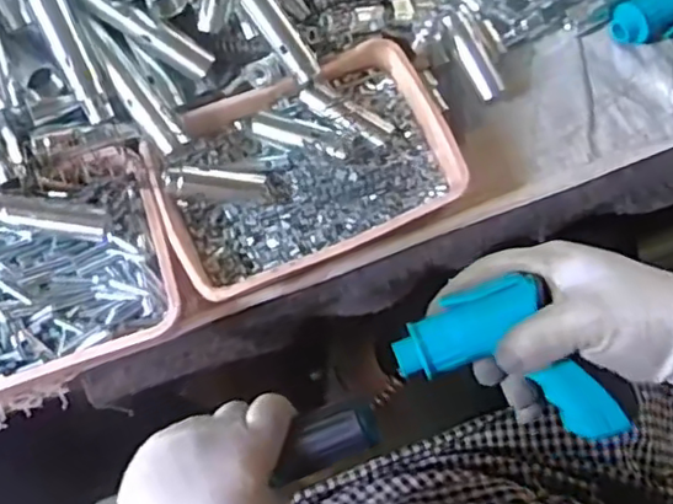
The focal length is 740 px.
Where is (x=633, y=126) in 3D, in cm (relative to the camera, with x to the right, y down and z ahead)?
(23.0, -9.8, 56.7)

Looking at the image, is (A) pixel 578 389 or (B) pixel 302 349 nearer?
(A) pixel 578 389

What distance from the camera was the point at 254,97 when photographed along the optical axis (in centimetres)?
52.0

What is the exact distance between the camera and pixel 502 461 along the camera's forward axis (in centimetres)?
59.8

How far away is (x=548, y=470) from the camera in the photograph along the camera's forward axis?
58.7 cm

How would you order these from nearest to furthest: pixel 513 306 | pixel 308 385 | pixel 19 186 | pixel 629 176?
1. pixel 513 306
2. pixel 19 186
3. pixel 629 176
4. pixel 308 385

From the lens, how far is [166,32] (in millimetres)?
509

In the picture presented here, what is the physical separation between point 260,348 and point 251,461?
157 mm

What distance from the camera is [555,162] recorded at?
0.55 metres

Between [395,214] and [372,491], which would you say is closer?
[395,214]

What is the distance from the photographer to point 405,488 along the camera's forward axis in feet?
1.92

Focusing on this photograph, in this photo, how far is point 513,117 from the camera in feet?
1.86

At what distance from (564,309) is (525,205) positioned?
17.8 centimetres

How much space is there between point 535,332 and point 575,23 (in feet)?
1.07

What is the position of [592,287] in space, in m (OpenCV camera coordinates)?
(0.135, 0.019, 0.386)

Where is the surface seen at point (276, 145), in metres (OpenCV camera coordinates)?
(-0.043, -0.076, 0.527)

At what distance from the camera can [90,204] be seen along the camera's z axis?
1.600ft

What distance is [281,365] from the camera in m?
1.00

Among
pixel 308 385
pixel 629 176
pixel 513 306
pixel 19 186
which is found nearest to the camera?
pixel 513 306

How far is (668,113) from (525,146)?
0.12 meters

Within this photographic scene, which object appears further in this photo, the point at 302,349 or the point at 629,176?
the point at 302,349

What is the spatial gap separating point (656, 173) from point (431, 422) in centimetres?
56.1

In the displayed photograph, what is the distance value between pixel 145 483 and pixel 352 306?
21.1 cm
